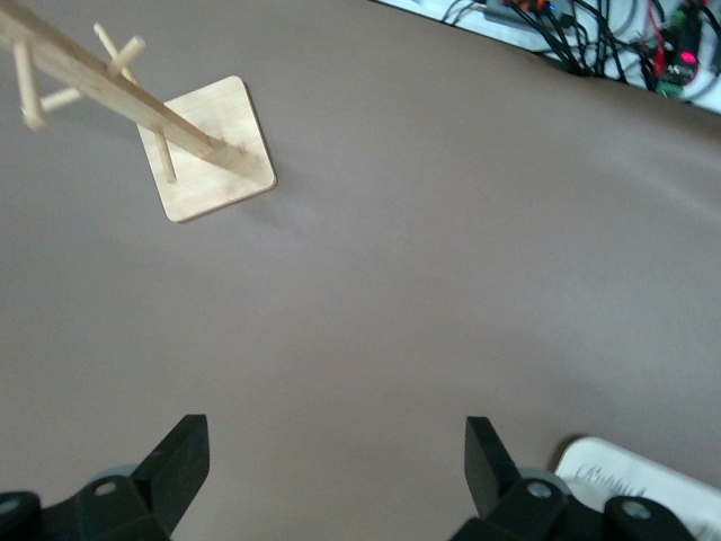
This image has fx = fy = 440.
Q: Could you estimate how far point <303, 204> is from the camera? Use a full sentence.
A: Relative to the camera, point <303, 204> sits at a depth of 59.4 centimeters.
Q: How far is point <381, 142> from me, looking through this camera? Use a full sentence.
A: From where the picture was taken, point <381, 142> is about 58.4 centimeters away.
Q: Any idea how far point <640, 99> is from point <272, 94>? Tell me briefly.
A: Point <640, 99> and point <272, 94> are 48.2 centimeters apart.
Q: What's the straight distance from point <230, 123> over to point <381, 142>? Use a full sentence.
A: Taking depth into account, point <230, 123> and point <381, 142> are 20.8 centimeters apart.
Q: Can you tell how far point <250, 87> is from the camera? Tell me briefly.
A: The camera depth at point <250, 87> is 59.8 centimeters.
Q: Camera-to-point <640, 99> range? Use a full sentence.
A: Seen from the camera, point <640, 99> lies at a depth of 55.2 centimeters.
